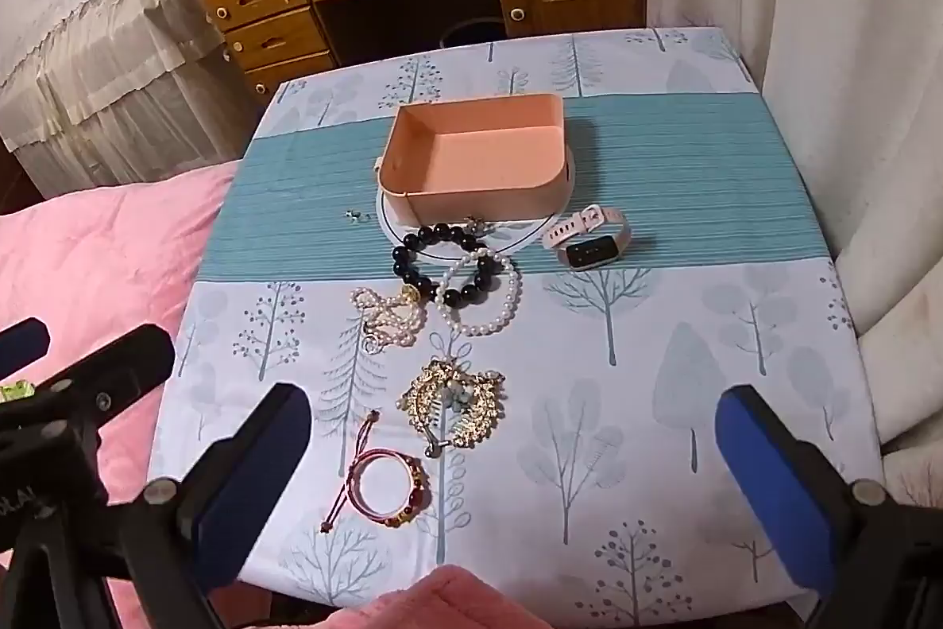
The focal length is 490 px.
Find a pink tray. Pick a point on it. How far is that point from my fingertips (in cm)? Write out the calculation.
Where the fingertips would meet: pixel (517, 380), depth ≈ 12.9 cm
Pink tray: pixel (492, 156), depth ≈ 50.2 cm
Ahead = object depth - fingertip depth = 50.2 - 12.9 = 37.3 cm
Right of the fingertips ≈ -2.3 cm
Down from the fingertips ≈ -13.0 cm
Straight-line distance = √(ahead² + right² + down²) = √(37.3² + (-2.3)² + (-13.0)²) = 39.6 cm
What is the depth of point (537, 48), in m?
0.608
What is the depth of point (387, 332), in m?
0.406
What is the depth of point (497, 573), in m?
0.284
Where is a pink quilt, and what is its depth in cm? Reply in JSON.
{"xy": [107, 260], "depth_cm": 71.3}
